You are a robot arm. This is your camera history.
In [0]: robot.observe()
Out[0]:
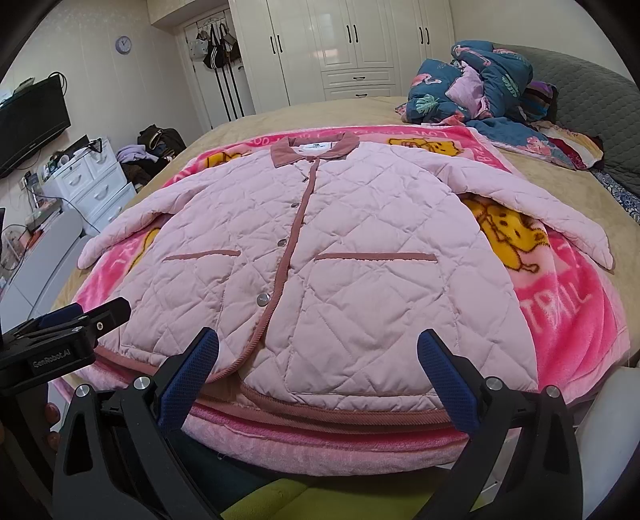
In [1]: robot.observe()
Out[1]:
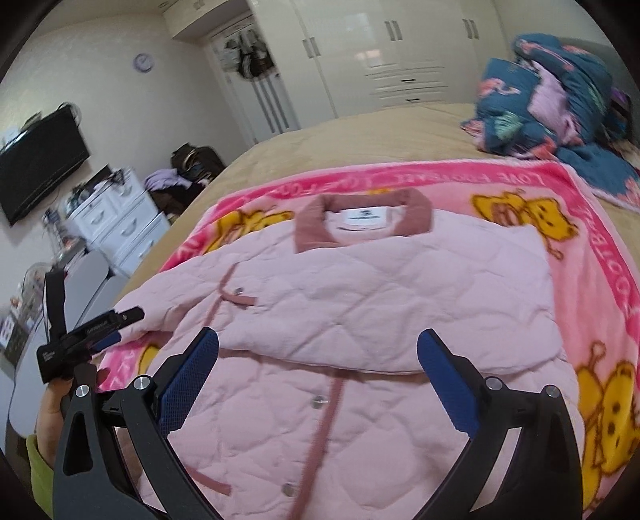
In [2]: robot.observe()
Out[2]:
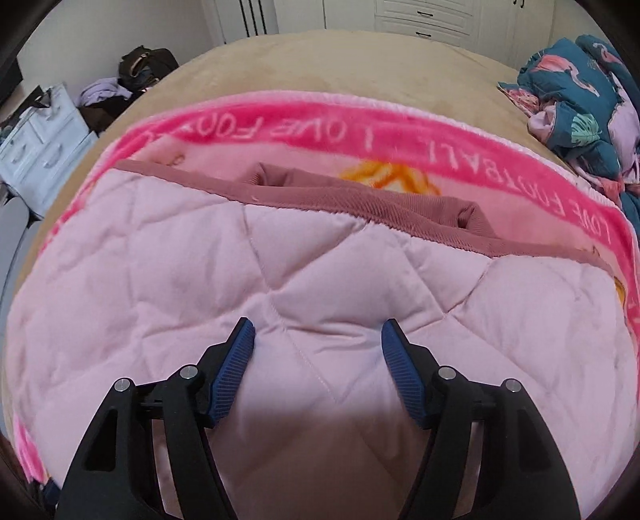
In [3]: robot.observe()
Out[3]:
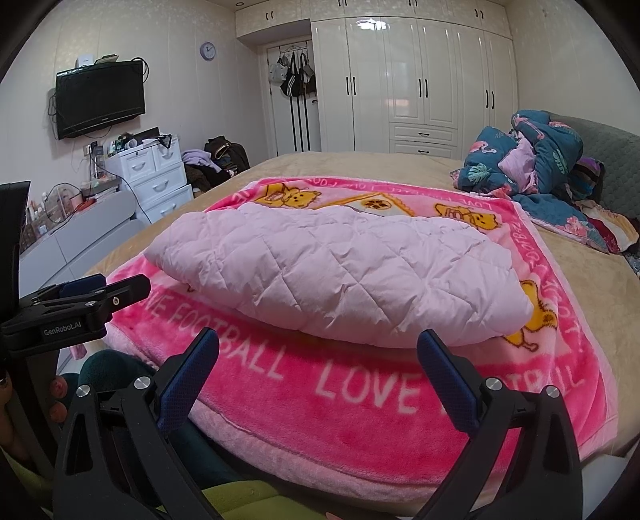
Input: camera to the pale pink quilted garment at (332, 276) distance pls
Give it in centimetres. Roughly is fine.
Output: 29 cm
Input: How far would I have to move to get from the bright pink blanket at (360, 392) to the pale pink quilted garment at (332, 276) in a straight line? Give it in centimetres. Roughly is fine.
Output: 14 cm
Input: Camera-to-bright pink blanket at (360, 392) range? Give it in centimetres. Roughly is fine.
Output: 25 cm
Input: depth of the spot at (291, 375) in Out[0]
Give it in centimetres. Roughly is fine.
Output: 19 cm
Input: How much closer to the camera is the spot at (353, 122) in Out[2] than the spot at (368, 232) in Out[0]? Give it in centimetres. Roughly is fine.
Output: 5 cm
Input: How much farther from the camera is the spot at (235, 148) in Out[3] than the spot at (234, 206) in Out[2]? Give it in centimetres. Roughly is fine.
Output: 212 cm
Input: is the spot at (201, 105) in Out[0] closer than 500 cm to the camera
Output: yes
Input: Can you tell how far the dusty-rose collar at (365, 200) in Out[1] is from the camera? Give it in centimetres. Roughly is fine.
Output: 45 cm
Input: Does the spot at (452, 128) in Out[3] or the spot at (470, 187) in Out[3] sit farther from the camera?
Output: the spot at (452, 128) in Out[3]
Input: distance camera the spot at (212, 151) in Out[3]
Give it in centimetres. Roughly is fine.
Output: 209 cm
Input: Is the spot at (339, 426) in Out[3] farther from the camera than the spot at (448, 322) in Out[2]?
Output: yes
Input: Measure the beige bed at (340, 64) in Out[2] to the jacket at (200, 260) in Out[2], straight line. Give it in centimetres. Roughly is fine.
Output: 59 cm
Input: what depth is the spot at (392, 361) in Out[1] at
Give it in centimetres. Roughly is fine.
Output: 20 cm
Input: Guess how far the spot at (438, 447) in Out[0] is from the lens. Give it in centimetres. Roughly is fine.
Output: 15 cm
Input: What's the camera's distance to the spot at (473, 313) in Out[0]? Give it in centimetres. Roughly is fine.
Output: 19 cm
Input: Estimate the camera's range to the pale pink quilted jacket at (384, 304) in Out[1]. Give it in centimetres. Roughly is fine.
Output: 24 cm
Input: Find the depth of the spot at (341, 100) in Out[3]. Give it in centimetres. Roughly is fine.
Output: 231 cm
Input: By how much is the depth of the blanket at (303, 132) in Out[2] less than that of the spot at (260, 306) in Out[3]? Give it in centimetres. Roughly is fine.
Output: 4 cm
